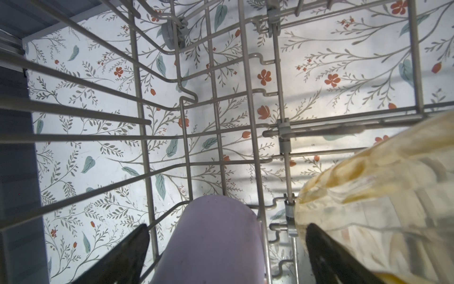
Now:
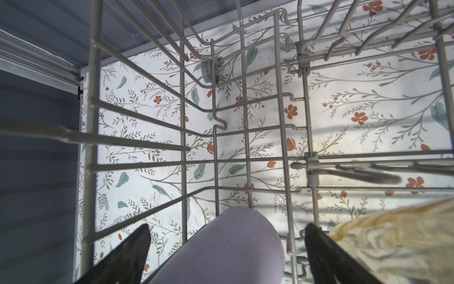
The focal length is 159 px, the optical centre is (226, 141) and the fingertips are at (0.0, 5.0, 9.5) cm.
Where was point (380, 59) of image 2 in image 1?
[352, 13]
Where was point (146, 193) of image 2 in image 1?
[116, 176]
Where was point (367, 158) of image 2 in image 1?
[338, 120]
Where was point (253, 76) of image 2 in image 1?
[220, 37]
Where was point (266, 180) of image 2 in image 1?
[241, 151]
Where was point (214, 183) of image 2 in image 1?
[185, 159]
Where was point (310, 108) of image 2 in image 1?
[282, 71]
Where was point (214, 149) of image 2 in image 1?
[183, 122]
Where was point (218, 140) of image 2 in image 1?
[189, 113]
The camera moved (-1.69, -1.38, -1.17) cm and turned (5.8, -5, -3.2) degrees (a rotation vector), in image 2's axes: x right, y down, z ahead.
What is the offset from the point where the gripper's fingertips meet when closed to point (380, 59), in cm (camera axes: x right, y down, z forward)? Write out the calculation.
In image 1: (352, 13)
Lens distortion: small, but non-square pixels can throw off triangulation
Estimated depth ~ 18.0 cm
Right of the camera ~ 17.4 cm
Down from the camera ~ -8.8 cm
Offset = (right, down, depth) - fingertips = (17.4, -8.8, 18.0) - (0.0, 5.0, 9.5) = (17.4, -13.8, 8.5) cm
Between the fingers? no
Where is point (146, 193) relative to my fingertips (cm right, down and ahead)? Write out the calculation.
In image 1: (116, 176)
Lens distortion: small
With the camera's turn undone = (116, 176) rotated by (-5.8, 5, 3.2) degrees = (131, 185)
Disparity in x = 131 - 146 = -15 px
Pixels from centre = 131 - 226 = -95 px
Depth = (focal length * move right - pixels from centre * move ahead) / disparity = (159 * (-1.69) - (-95) * (-1.17)) / (-15) = (-268.71 - 111.15) / (-15) = -379.86 / (-15) = 25.3 cm
Right of the camera ~ -12.9 cm
Down from the camera ~ 7.7 cm
Offset = (right, down, depth) - fingertips = (-12.9, 7.7, 25.3) - (0.0, 5.0, 9.5) = (-12.9, 2.7, 15.8) cm
Between the fingers? no
